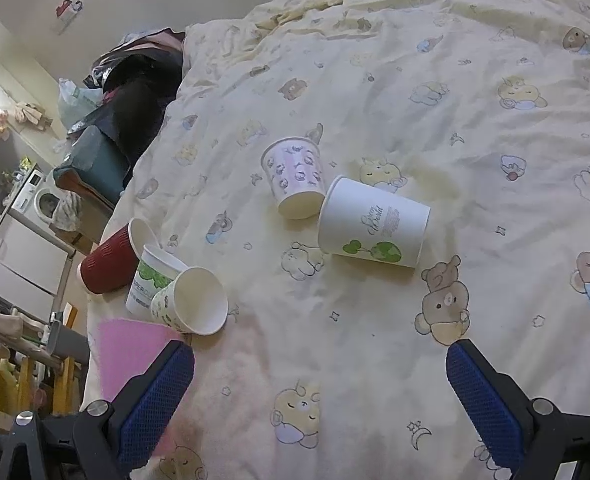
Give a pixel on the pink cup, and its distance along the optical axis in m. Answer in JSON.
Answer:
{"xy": [128, 352], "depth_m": 0.194}

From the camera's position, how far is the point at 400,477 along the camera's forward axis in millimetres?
151

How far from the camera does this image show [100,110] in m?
0.70

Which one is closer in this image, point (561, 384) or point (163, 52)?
point (561, 384)

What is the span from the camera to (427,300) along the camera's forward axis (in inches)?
8.78

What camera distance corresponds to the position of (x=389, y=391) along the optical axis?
19.5cm

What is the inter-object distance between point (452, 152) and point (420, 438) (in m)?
0.26

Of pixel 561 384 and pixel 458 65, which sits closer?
pixel 561 384

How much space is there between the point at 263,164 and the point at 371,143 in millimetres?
127

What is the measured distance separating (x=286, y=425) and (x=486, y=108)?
1.240 feet

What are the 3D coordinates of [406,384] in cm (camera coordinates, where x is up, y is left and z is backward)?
(-10.3, -7.8, -19.2)

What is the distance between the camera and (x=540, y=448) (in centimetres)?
4.2

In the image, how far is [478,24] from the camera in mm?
370

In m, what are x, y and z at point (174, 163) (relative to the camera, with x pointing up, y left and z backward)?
(0.149, 0.235, -0.555)

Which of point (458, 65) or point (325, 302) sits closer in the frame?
point (325, 302)

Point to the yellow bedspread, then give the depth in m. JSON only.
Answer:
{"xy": [481, 122], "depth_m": 0.270}

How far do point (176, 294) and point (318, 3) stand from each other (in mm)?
1076

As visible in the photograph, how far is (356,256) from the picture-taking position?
249mm

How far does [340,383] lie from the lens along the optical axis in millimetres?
219
